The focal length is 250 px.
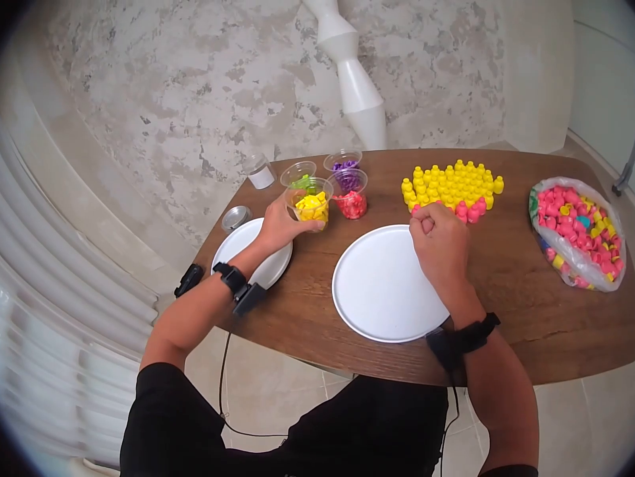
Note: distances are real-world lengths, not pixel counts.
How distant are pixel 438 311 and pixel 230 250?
0.503 m

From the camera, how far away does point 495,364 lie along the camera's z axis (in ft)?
0.679

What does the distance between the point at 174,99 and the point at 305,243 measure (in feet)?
3.833

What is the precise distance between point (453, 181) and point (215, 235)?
0.665 meters

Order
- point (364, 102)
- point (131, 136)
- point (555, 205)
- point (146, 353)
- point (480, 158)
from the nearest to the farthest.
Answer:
point (146, 353)
point (555, 205)
point (480, 158)
point (364, 102)
point (131, 136)

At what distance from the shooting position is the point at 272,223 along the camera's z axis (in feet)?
1.461

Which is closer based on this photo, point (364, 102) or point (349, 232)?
point (349, 232)

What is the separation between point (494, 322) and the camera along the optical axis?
252mm

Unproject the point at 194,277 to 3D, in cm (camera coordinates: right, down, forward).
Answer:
(-34.4, 11.1, 61.5)

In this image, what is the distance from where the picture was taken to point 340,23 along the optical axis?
713 millimetres

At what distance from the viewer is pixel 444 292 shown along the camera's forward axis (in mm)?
287

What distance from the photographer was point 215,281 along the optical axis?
384 millimetres

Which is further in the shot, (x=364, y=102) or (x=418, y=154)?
(x=364, y=102)

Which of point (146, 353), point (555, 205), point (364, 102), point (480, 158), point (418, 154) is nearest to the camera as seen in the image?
point (146, 353)

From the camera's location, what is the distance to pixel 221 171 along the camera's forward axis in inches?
56.22

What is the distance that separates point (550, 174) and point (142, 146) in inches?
76.00

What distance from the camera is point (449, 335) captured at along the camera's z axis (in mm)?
279

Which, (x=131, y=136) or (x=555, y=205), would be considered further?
(x=131, y=136)

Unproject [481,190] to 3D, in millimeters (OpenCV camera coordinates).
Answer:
(349, -100, 429)

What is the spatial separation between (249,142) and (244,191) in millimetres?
671

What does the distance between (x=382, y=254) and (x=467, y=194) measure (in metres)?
0.230

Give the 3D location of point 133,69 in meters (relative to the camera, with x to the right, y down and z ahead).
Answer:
(-0.980, -0.864, 0.760)

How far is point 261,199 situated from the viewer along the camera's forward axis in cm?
74.5
